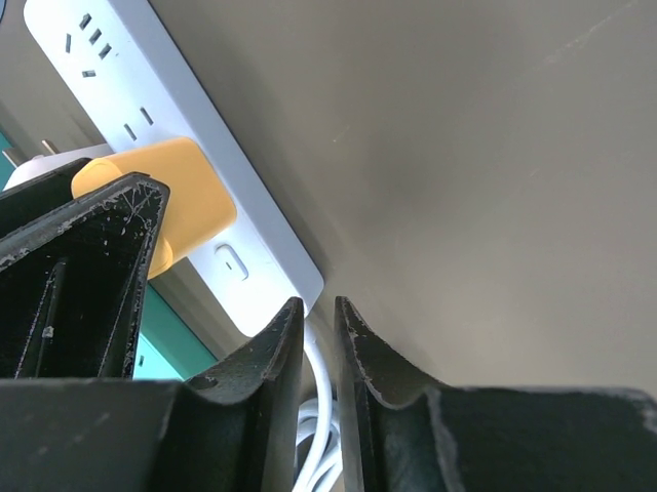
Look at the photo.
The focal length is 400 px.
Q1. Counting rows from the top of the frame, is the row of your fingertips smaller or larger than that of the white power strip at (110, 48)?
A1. The row number is larger for the fingertips.

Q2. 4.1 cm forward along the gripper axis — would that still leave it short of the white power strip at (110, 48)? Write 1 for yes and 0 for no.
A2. 1

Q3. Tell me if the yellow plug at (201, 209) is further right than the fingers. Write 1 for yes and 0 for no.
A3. 0

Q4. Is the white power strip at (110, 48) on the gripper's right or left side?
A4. Easy: left.

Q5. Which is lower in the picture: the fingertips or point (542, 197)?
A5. The fingertips are lower in the picture.

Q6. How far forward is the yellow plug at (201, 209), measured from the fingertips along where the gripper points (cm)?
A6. 2.9 cm or so.

